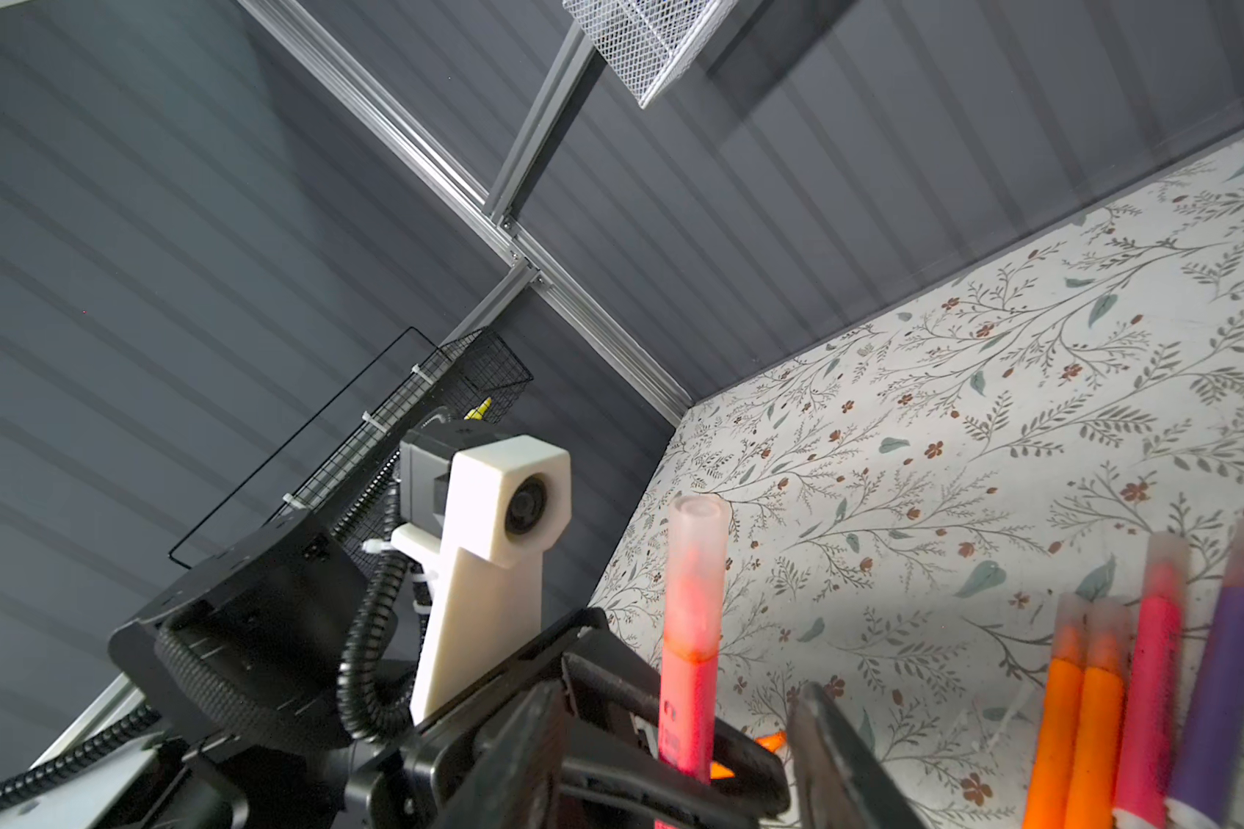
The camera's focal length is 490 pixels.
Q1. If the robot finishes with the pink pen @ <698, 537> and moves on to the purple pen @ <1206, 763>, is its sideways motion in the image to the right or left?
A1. right

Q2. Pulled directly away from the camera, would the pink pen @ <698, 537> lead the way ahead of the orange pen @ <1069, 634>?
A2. no

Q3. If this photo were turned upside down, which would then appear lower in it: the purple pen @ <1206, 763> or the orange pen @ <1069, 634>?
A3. the orange pen

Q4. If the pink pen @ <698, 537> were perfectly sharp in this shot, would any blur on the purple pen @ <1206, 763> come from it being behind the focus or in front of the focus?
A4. behind the focus

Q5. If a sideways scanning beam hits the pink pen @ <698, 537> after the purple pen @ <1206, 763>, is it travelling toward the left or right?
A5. left

